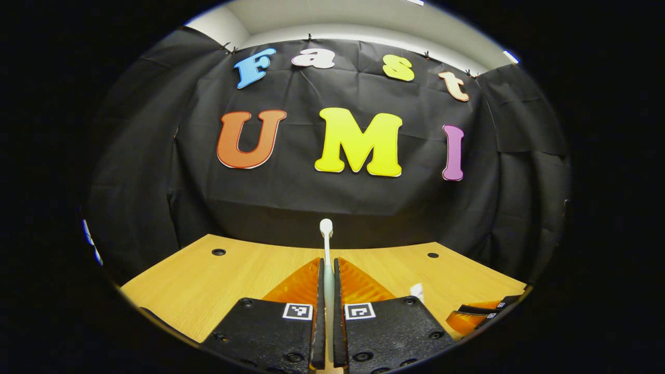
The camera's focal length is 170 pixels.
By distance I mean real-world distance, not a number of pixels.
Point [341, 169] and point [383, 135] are 0.225 metres apart.
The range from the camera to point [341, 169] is 0.582 metres.
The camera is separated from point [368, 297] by 0.077 metres.
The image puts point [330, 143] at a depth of 0.580 metres.
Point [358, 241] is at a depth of 0.593 metres.
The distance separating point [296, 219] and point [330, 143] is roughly 0.336 metres.
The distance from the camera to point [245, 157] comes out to 0.568 metres.
